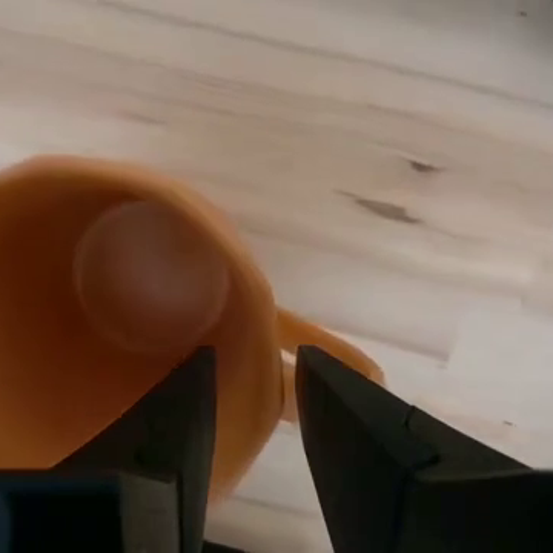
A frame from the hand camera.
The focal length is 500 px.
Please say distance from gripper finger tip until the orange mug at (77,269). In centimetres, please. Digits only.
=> 10.7
